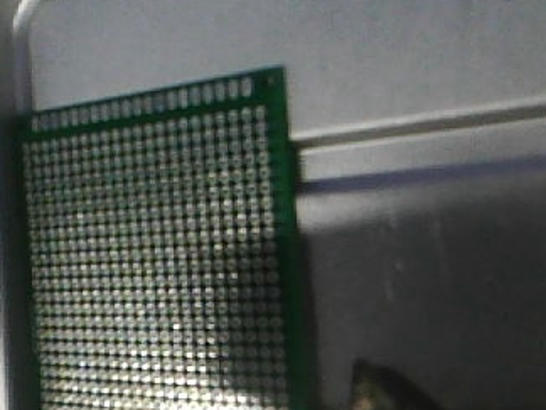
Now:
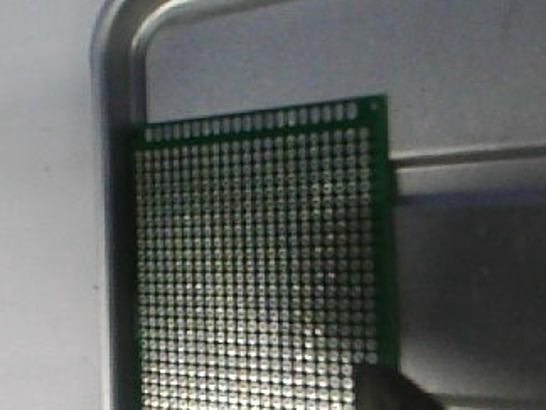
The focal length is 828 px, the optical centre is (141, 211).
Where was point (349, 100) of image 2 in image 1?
[244, 74]
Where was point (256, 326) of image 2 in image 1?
[158, 335]
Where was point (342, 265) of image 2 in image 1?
[245, 264]
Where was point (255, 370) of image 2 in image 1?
[159, 385]
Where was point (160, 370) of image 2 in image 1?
[61, 387]
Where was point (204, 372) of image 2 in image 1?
[107, 388]
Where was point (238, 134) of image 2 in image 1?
[128, 119]
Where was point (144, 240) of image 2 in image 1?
[36, 243]
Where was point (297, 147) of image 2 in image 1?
[191, 131]
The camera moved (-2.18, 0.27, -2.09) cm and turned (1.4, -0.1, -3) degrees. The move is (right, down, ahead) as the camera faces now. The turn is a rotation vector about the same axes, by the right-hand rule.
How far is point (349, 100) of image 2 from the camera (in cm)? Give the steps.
Same point in image 1: (244, 74)
Lens distortion: small
Without the rotation = (244, 74) rotated by (-1.4, 0.1, 3) degrees = (252, 100)
Shift in x = 252 - 349 = -97 px
Pixels from centre = 252 - 141 = 111 px
Depth = (focal length × move right - pixels from centre × move ahead) / shift = (828 × (-2.18) - 111 × (-2.09)) / (-97) = (-1805.04 - (-231.99)) / (-97) = -1573.05 / (-97) = 16.2 cm
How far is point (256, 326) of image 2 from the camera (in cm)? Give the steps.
Same point in image 1: (158, 335)
Lens distortion: small
Without the rotation = (158, 335) rotated by (-1.4, 0.1, 3) degrees = (152, 357)
Shift in x = 152 - 256 = -104 px
Pixels from centre = 152 - 141 = 11 px
Depth = (focal length × move right - pixels from centre × move ahead) / shift = (828 × (-2.18) - 11 × (-2.09)) / (-104) = (-1805.04 - (-22.99)) / (-104) = -1782.05 / (-104) = 17.1 cm
